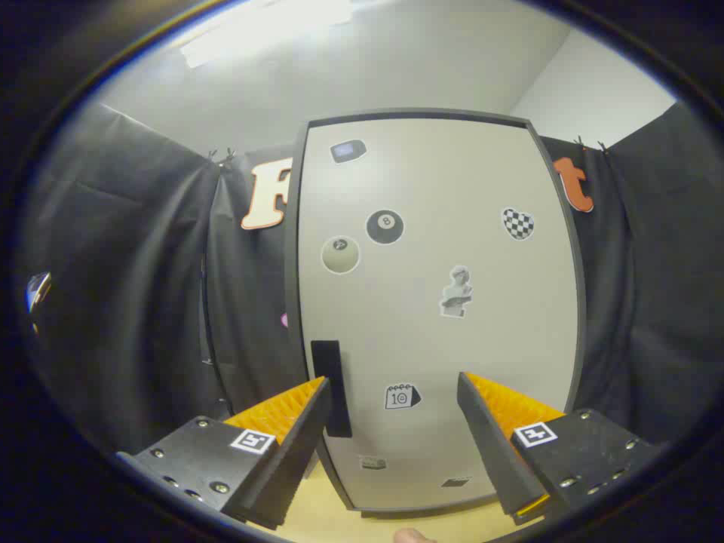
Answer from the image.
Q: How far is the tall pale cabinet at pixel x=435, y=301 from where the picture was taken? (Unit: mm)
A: It's about 237 millimetres away.
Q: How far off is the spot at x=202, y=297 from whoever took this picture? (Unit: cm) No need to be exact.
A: 74 centimetres, roughly.
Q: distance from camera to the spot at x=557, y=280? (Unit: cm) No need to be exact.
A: About 22 centimetres.
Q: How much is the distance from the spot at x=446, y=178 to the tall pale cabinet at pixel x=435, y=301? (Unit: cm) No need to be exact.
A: About 16 centimetres apart.
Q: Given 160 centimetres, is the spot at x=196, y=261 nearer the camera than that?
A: Yes
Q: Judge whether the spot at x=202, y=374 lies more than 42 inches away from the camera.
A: No
